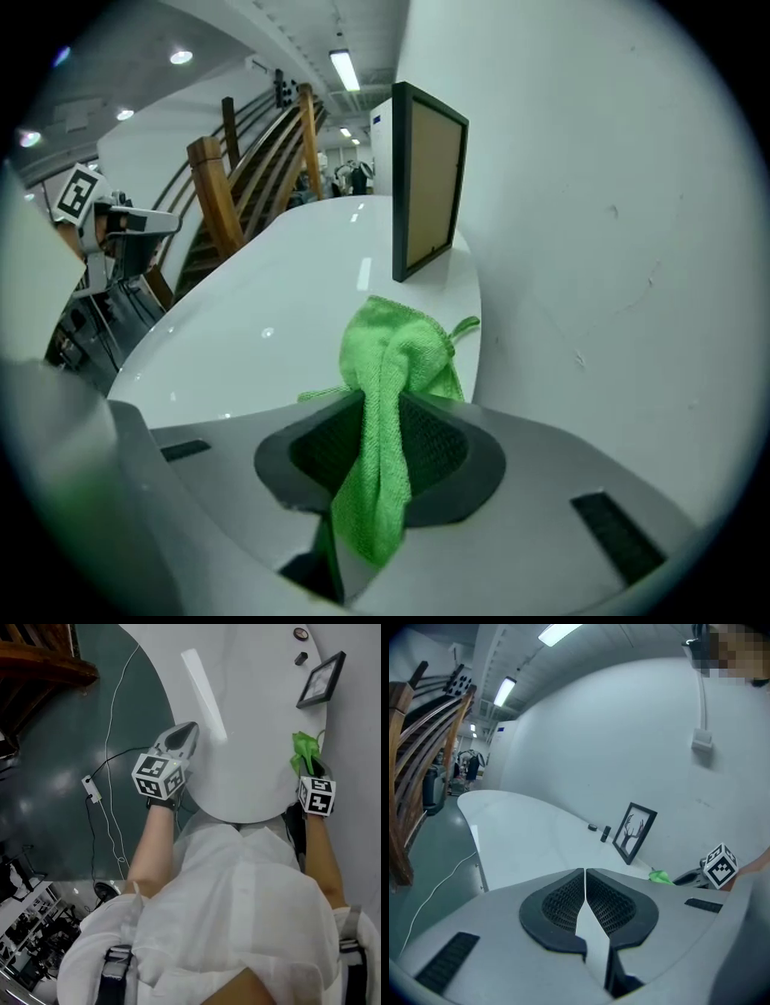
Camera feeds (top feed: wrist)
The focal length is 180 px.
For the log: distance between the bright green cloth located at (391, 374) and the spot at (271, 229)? The Euclidean distance from the bright green cloth located at (391, 374) to the spot at (271, 229) measures 59.3 cm.
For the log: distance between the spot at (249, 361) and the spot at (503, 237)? The Euclidean distance from the spot at (249, 361) to the spot at (503, 237) measures 33.8 cm.
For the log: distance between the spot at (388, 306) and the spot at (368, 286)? The Euclidean distance from the spot at (388, 306) to the spot at (368, 286) measures 8.5 cm.
